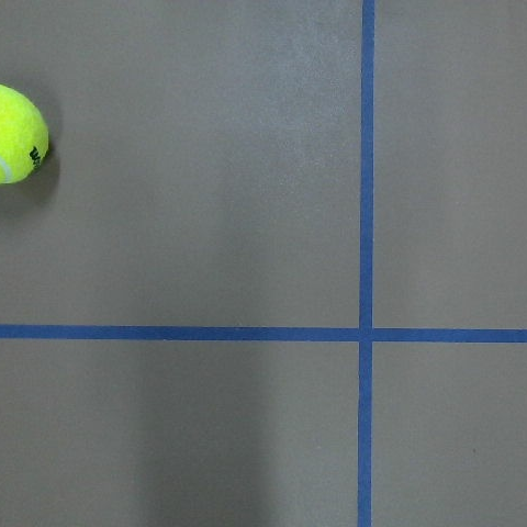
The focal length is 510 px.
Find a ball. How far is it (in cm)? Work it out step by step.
Location: (18, 132)
Endpoints: (18, 92), (18, 180)
Size in the image = 180 - 92 = 88 px
Real size ~ 5.9 cm
Depth = focal length * real size / size in the image = 510 * 5.9 / 88 = 34.2 cm
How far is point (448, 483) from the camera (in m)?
0.37
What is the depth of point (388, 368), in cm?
38.2
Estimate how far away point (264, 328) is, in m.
0.38
